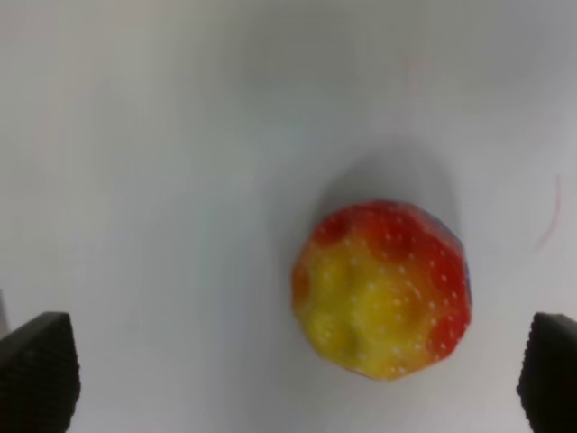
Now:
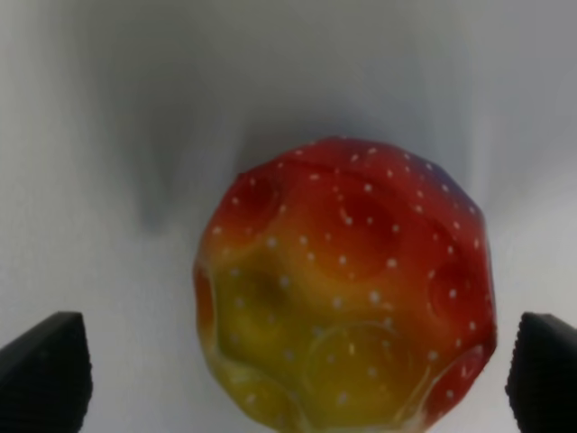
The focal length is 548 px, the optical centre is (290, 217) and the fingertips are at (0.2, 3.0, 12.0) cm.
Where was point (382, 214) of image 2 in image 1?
[406, 232]
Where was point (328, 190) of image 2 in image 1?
[377, 220]
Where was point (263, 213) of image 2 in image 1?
[341, 231]
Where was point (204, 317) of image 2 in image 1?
[299, 295]
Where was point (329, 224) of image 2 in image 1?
[378, 236]
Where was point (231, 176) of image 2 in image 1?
[313, 220]
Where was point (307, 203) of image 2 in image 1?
[366, 225]
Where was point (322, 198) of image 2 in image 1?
[374, 223]
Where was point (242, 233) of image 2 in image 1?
[328, 242]
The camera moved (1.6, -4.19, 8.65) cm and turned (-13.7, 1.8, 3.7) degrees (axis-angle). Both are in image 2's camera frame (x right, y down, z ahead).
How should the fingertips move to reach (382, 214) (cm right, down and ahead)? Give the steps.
Match in image 1: (406, 232)
Lens distortion: small
With the camera's turn undone = (406, 232) rotated by (13.7, -1.8, -3.7) degrees = (387, 92)
Parallax in y = 92 - 214 = -122 px
Pixels from centre = 92 - 217 = -125 px
Depth = (focal length * move down - pixels from centre * move ahead) / parallax = (548 * (-4.19) - (-125) * 8.65) / (-122) = (-2296.12 - (-1081.25)) / (-122) = -1214.87 / (-122) = 10.0 cm
Right of the camera = (x - centre x) * depth / focal length = (382 - 290) * 10.0 / 548 = 1.7 cm
Down from the camera = (y - centre y) * depth / focal length = (214 - 217) * 10.0 / 548 = -0.1 cm
Offset = (right, down, depth) - fingertips = (1.7, -0.1, 10.0) - (0.2, 3.0, 12.0) = (1.5, -3.1, -2.0) cm
Would the fingertips close on that exact spot? no
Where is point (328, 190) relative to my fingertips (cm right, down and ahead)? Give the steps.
Match in image 1: (377, 220)
Lens distortion: small
With the camera's turn undone = (377, 220) rotated by (13.7, -1.8, -3.7) degrees = (357, 82)
Parallax in y = 82 - 190 = -108 px
Pixels from centre = 82 - 217 = -135 px
Depth = (focal length * move down - pixels from centre * move ahead) / parallax = (548 * (-4.19) - (-135) * 8.65) / (-108) = (-2296.12 - (-1167.75)) / (-108) = -1128.37 / (-108) = 10.4 cm
Right of the camera = (x - centre x) * depth / focal length = (328 - 290) * 10.4 / 548 = 0.7 cm
Down from the camera = (y - centre y) * depth / focal length = (190 - 217) * 10.4 / 548 = -0.5 cm
Offset = (right, down, depth) - fingertips = (0.7, -0.5, 10.4) - (0.2, 3.0, 12.0) = (0.5, -3.5, -1.6) cm
Would the fingertips close on that exact spot? no
